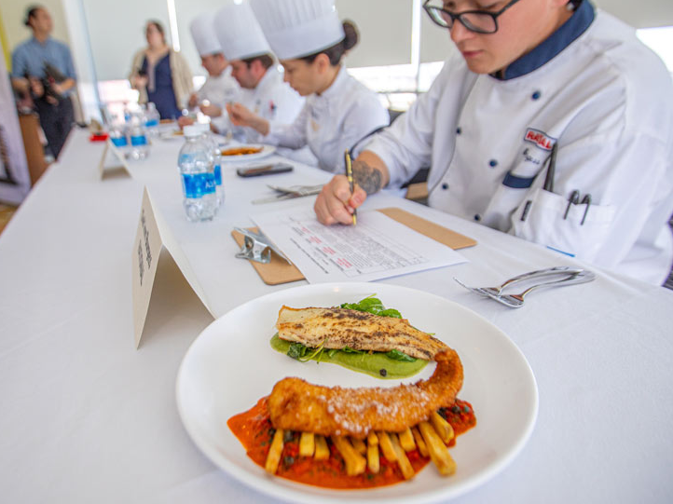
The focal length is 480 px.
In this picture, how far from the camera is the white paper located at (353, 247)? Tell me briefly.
It's about 65.1 cm away.
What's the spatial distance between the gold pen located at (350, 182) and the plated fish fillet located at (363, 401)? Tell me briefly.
That's roughly 45.8 cm.
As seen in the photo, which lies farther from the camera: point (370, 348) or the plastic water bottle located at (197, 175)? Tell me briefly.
The plastic water bottle located at (197, 175) lies farther out.
